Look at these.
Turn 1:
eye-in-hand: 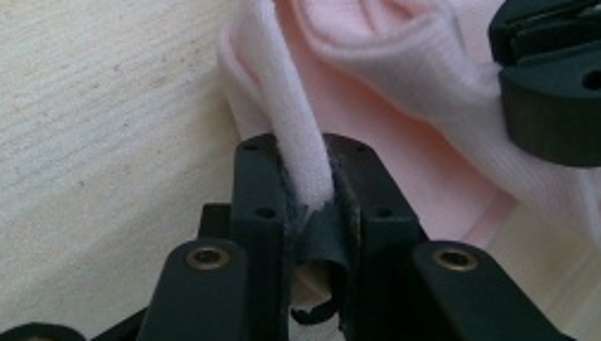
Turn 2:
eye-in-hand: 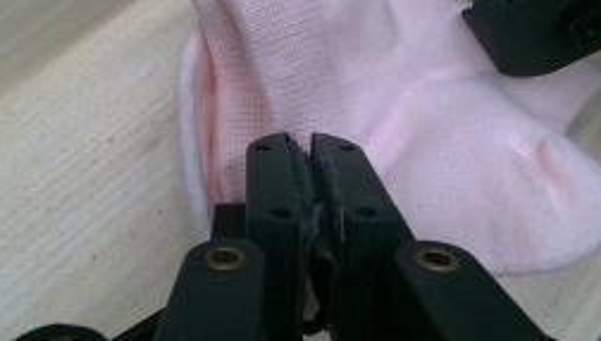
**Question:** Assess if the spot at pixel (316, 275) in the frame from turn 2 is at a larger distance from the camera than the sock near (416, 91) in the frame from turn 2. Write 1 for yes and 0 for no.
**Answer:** 0

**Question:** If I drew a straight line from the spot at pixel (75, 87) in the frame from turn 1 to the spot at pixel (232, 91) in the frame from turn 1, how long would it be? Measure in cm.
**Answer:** 3.5

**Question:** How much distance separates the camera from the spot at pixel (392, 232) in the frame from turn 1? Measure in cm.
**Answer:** 7.3

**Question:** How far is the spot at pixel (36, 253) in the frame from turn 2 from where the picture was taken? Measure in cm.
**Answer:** 11.2

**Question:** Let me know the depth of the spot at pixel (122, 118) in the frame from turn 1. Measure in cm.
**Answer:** 11.2

